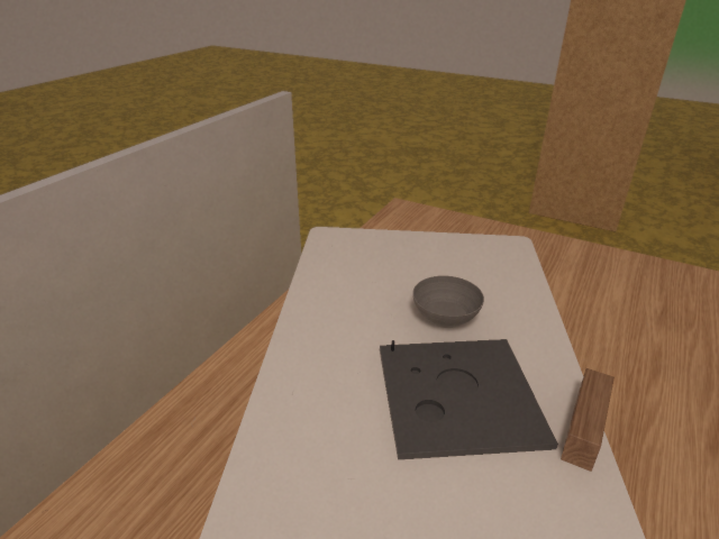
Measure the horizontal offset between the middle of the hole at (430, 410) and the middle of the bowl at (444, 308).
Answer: approx. 17.3 cm
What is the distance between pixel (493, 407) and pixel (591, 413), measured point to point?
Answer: approx. 9.2 cm
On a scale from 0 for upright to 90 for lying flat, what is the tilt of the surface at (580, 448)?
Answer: approx. 0 deg
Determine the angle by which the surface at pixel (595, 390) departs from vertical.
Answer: approx. 90 deg
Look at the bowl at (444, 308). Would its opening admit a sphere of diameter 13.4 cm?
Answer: no
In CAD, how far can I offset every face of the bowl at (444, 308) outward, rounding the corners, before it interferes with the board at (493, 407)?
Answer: approx. 2.3 cm
